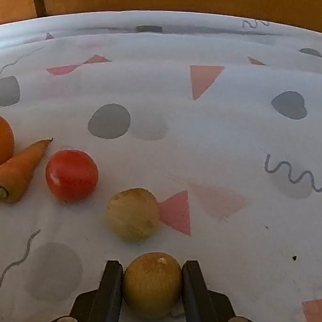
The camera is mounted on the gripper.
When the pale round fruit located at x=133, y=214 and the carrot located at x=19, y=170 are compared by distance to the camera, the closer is the pale round fruit.
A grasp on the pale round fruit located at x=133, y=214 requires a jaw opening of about 0.026m.
